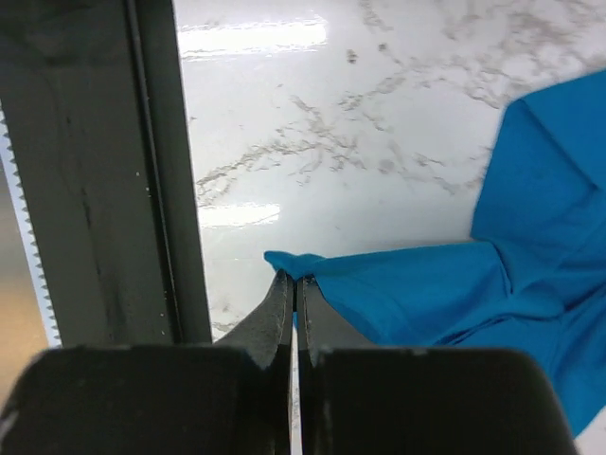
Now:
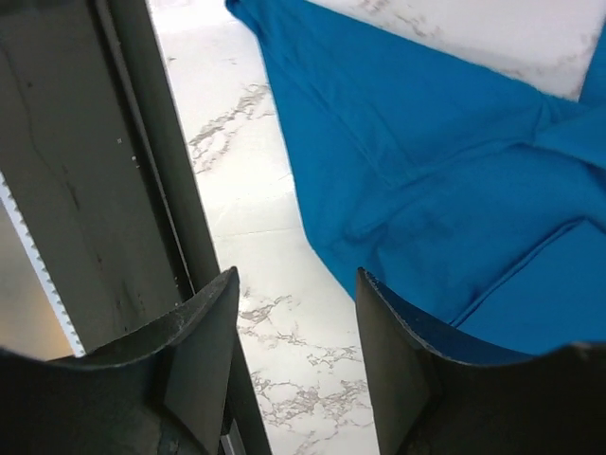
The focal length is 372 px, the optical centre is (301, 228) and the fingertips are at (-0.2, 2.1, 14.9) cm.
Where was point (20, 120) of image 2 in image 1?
[52, 147]
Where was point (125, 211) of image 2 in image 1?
[130, 231]
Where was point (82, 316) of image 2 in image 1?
[69, 315]
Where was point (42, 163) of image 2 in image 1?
[63, 182]
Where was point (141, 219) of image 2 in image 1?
[143, 239]
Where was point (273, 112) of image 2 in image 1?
[267, 167]
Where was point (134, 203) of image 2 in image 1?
[140, 225]
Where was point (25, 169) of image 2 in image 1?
[46, 187]
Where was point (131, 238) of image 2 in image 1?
[130, 254]
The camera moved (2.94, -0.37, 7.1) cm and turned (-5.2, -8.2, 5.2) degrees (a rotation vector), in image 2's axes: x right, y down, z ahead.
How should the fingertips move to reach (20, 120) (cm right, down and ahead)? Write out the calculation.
Match in image 1: (52, 147)
Lens distortion: small
With the camera's turn undone = (52, 147) rotated by (5.2, 8.2, -5.2) degrees = (112, 138)
Shift in x = 112 - 20 = 92 px
Pixels from centre = 112 - 301 = -189 px
Depth = (focal length * move right - pixels from centre * move ahead) / shift = (372 * 2.94 - (-189) * 7.1) / 92 = (1093.68 - (-1341.9)) / 92 = 2435.58 / 92 = 26.5 cm
Right of the camera ~ -20.4 cm
Down from the camera ~ -7.7 cm
Offset = (right, down, depth) - fingertips = (-20.4, -7.7, 26.5) - (-0.2, 2.1, 14.9) = (-20.2, -9.8, 11.6) cm
Between the fingers? no
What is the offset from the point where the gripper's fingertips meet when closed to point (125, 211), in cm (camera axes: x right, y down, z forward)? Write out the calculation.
Match in image 1: (130, 231)
Lens distortion: small
With the camera's turn undone = (130, 231) rotated by (5.2, 8.2, -5.2) degrees = (190, 210)
Shift in x = 190 - 125 = 65 px
Pixels from centre = 190 - 301 = -111 px
Depth = (focal length * move right - pixels from centre * move ahead) / shift = (372 * 2.94 - (-111) * 7.1) / 65 = (1093.68 - (-788.1)) / 65 = 1881.78 / 65 = 29.0 cm
Right of the camera = (x - centre x) * depth / focal length = (125 - 301) * 29.0 / 372 = -13.7 cm
Down from the camera = (y - centre y) * depth / focal length = (211 - 228) * 29.0 / 372 = -1.3 cm
Offset = (right, down, depth) - fingertips = (-13.7, -1.3, 29.0) - (-0.2, 2.1, 14.9) = (-13.5, -3.4, 14.1) cm
Between the fingers? no
